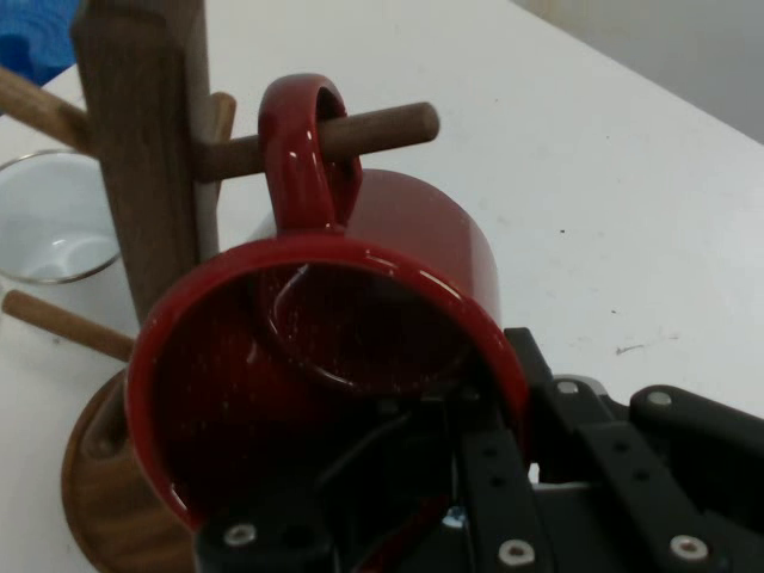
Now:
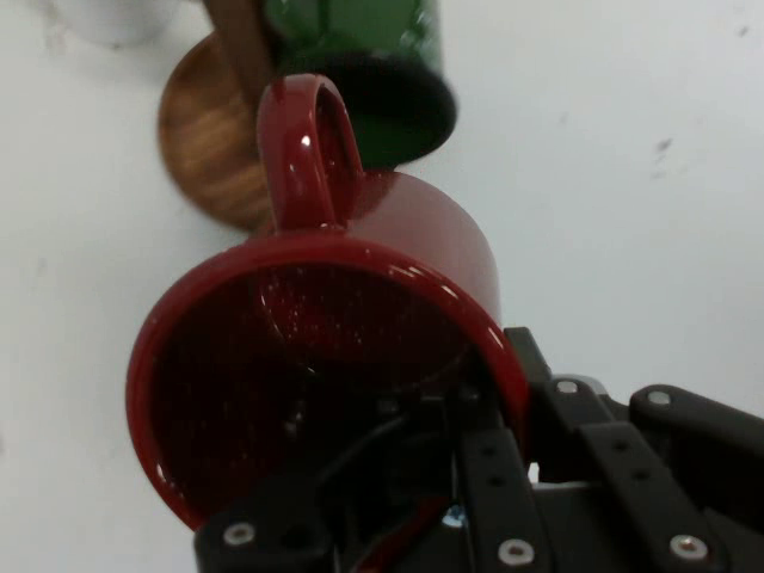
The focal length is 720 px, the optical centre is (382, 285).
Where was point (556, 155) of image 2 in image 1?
hidden
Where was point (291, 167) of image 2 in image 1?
moved
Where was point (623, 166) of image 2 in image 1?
out of view
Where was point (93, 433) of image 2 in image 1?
out of view
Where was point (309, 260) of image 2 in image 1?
moved
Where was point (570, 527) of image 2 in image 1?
on the gripper
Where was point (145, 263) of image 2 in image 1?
out of view
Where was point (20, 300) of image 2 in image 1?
out of view
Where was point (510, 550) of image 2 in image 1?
on the gripper
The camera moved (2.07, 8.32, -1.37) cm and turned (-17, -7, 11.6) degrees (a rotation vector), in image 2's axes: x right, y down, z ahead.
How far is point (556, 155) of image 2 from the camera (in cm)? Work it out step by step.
Match in image 1: hidden, so can't triangulate
Estimated depth ≈ 43.9 cm
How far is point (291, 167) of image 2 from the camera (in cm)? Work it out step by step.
Match in image 1: it moved, so can't triangulate
Estimated depth ≈ 15.6 cm
